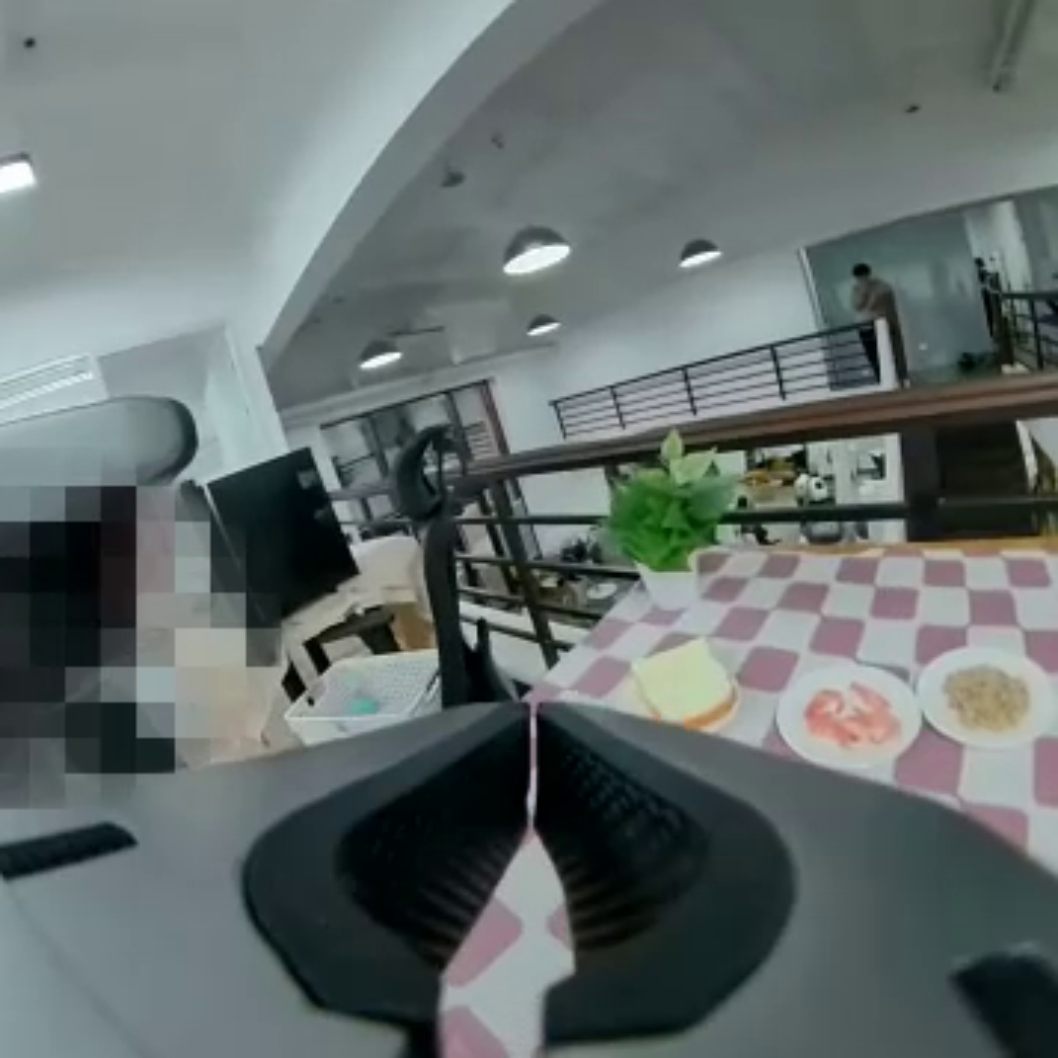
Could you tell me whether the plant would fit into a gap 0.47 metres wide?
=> Yes.
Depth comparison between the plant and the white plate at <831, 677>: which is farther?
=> The plant.
